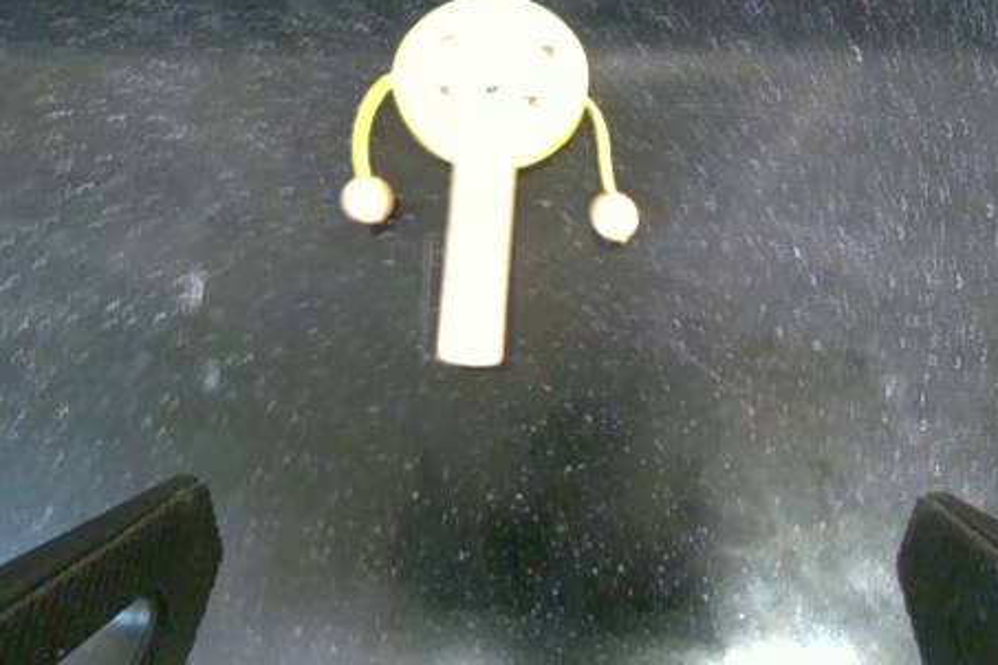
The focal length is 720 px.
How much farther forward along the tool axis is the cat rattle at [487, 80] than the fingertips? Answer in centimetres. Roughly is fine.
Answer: 12cm along the approach axis.
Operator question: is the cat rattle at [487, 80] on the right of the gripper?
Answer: no
